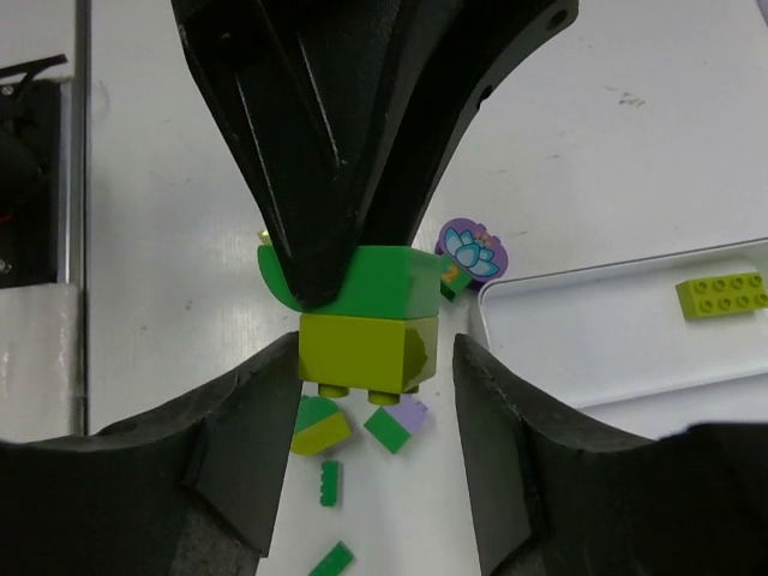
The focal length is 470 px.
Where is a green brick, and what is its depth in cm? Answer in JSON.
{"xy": [713, 297], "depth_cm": 39.1}
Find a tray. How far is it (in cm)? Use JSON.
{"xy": [601, 336], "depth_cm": 40.0}
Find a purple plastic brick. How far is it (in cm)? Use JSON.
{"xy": [409, 413], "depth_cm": 35.4}
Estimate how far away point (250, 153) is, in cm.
12.6
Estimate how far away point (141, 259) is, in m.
0.412
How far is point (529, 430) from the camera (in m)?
0.074
